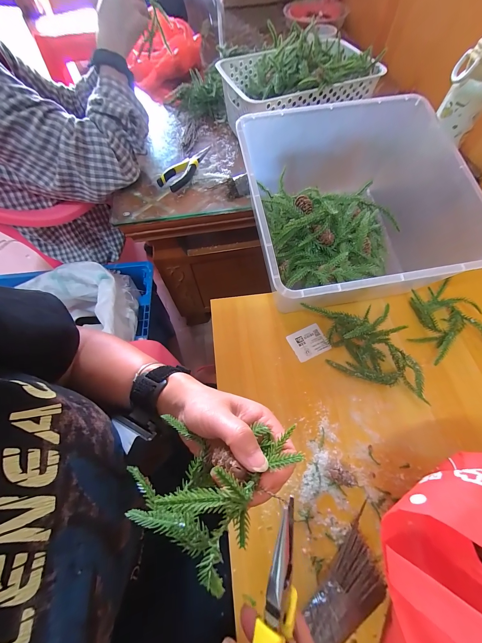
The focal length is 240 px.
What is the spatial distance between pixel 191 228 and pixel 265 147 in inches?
8.30

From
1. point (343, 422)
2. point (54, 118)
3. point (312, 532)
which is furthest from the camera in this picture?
point (54, 118)

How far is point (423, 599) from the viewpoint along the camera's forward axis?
17.1 centimetres

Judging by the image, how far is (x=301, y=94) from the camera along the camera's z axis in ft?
1.530

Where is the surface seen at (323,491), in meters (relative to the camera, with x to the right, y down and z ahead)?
(0.102, 0.212, 0.304)

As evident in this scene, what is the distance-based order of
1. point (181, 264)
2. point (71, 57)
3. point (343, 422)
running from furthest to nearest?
point (71, 57) > point (181, 264) > point (343, 422)

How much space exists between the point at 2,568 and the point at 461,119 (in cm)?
83.7

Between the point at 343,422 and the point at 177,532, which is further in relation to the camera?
the point at 343,422

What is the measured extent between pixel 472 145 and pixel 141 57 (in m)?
0.909

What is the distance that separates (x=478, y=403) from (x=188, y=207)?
58.9 cm

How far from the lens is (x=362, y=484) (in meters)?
0.308

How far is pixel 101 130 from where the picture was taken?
45.3cm

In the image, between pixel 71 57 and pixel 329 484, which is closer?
pixel 329 484

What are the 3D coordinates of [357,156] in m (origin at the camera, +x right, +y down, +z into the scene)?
(0.207, -0.293, 0.434)

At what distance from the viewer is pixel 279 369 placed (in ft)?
1.237

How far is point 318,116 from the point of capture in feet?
1.237

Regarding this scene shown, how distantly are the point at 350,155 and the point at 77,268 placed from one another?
68.1 cm

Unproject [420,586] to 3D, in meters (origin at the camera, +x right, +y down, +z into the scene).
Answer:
(0.129, 0.191, 0.175)

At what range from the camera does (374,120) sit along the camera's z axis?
38.9cm

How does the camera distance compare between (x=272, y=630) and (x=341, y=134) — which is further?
(x=341, y=134)

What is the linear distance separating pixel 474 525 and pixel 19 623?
29.1 centimetres

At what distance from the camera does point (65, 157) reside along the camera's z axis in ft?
1.482

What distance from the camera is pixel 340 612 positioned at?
0.800 feet
